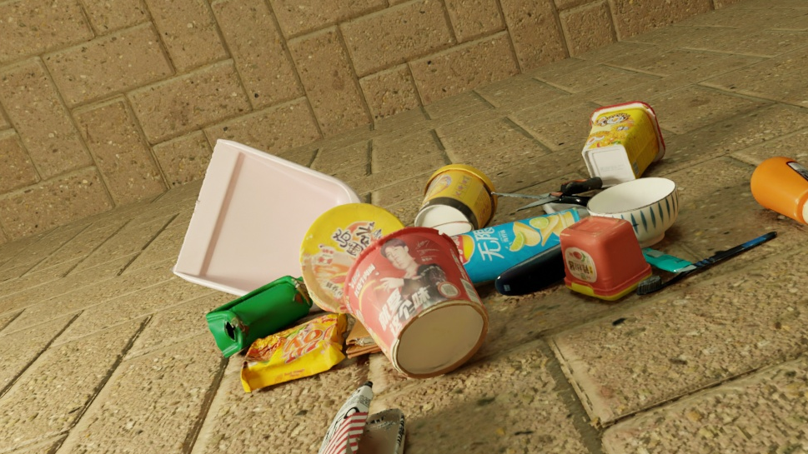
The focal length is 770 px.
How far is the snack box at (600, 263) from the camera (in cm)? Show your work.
Opposite edges: (564, 268), (651, 268)
Physical span across the view: about 10.0 cm
Span in pixels = 651 - 564 = 87 px
Depth = focal length * physical span / span in pixels = 770 * 10.0 / 87 = 88.5 cm
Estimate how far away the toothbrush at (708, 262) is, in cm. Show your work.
Opposite edges: (636, 290), (776, 236)
Physical span across the view: about 16.7 cm
Span in pixels = sqrt((776 - 636)^2 + (290 - 236)^2) = 150 px
Depth = focal length * physical span / span in pixels = 770 * 16.7 / 150 = 85.7 cm
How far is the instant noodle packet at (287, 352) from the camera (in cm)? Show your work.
Opposite edges: (241, 370), (344, 336)
Physical span across the view: about 13.3 cm
Span in pixels = sqrt((344 - 241)^2 + (370 - 336)^2) = 108 px
Depth = focal length * physical span / span in pixels = 770 * 13.3 / 108 = 94.8 cm
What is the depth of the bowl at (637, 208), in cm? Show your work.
Opposite edges: (587, 209), (678, 209)
Physical span across the view: about 11.7 cm
Span in pixels = 678 - 587 = 91 px
Depth = focal length * physical span / span in pixels = 770 * 11.7 / 91 = 99.0 cm
